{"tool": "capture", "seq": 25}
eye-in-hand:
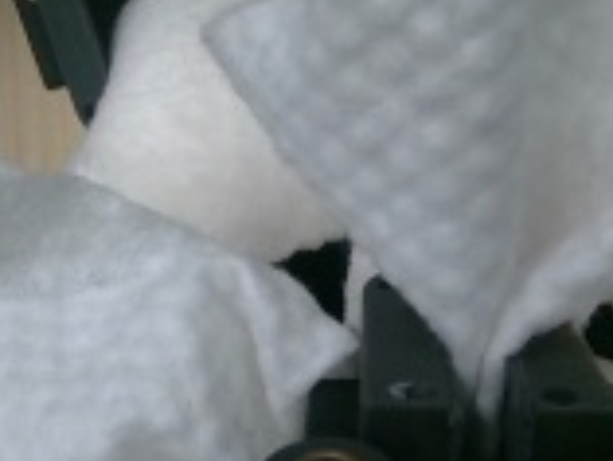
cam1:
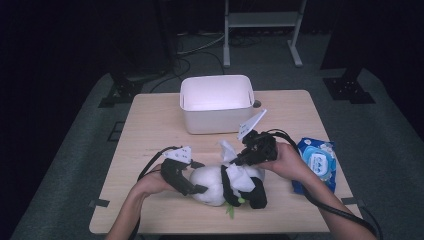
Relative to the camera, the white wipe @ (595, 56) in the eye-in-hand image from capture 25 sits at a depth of 8.3 cm.
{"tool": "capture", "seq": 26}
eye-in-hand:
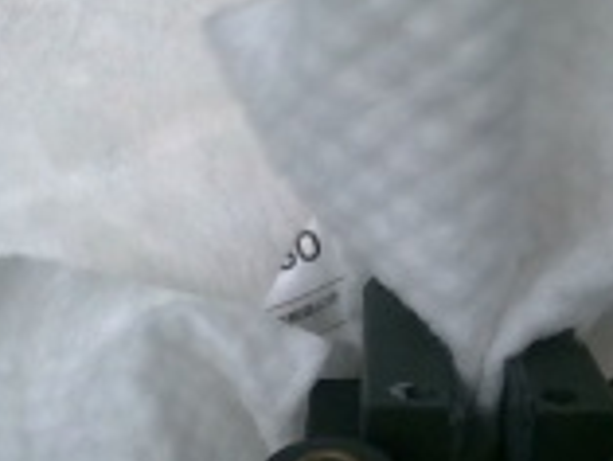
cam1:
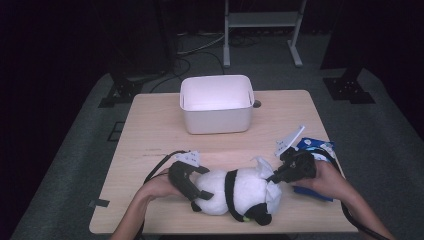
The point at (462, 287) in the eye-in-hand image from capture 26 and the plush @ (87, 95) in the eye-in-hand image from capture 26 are 8.1 cm apart.
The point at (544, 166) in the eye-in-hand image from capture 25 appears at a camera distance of 8.5 cm.
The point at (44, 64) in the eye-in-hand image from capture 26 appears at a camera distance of 14.9 cm.
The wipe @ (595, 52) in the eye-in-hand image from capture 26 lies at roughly 8.3 cm from the camera.
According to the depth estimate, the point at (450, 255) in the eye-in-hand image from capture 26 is 8.5 cm from the camera.
